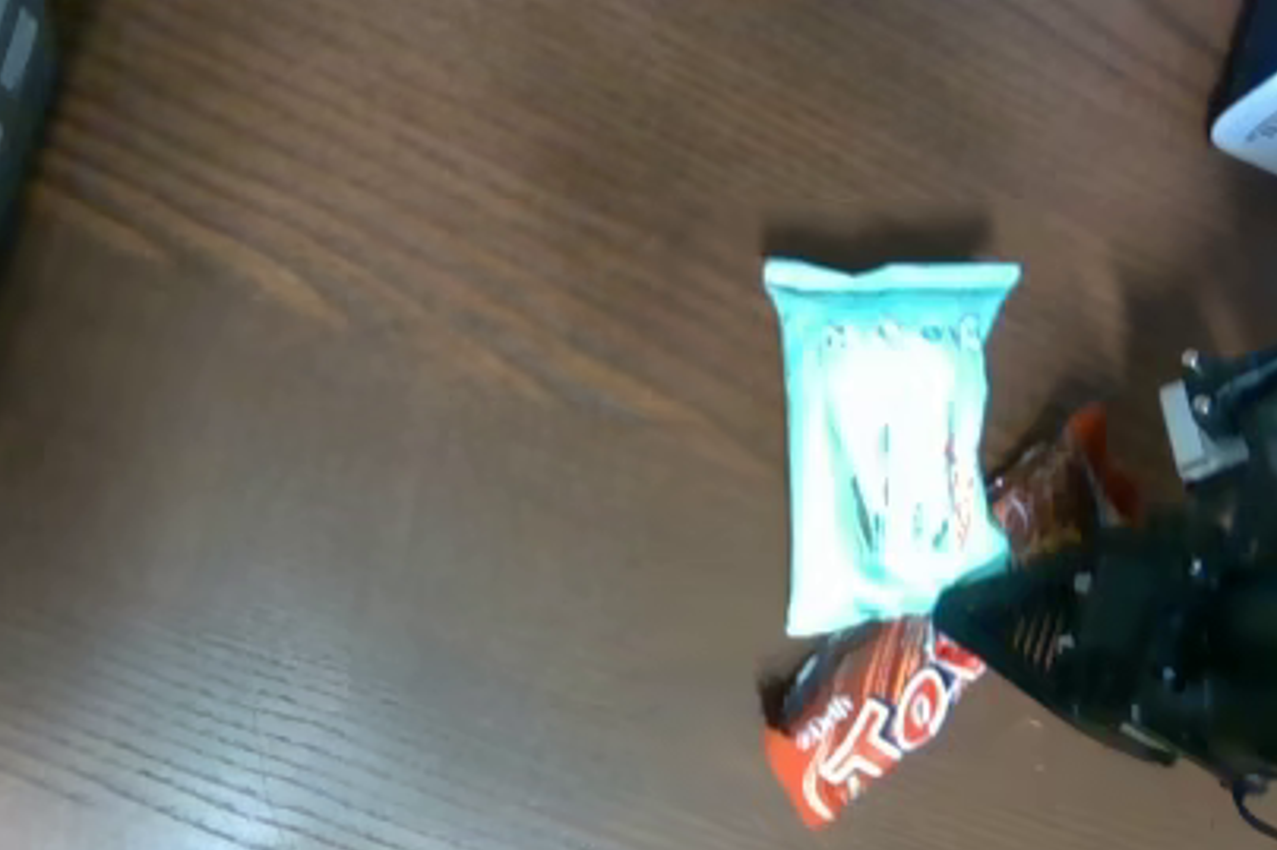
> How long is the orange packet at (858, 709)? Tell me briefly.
close to 7.7cm
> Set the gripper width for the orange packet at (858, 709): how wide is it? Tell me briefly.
Close to 4.8cm.
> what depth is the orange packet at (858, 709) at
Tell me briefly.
About 36.8cm.
